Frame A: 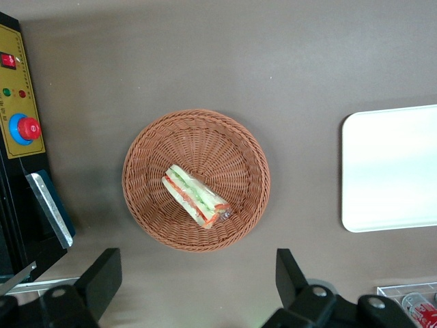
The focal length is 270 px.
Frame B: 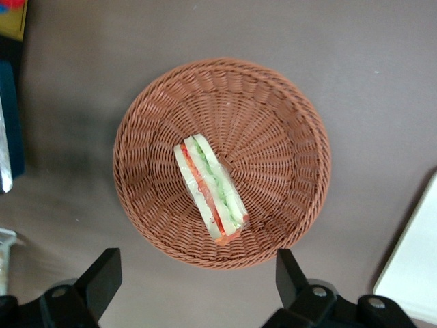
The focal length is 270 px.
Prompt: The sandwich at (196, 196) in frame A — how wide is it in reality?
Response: I'd put it at 58 millimetres.

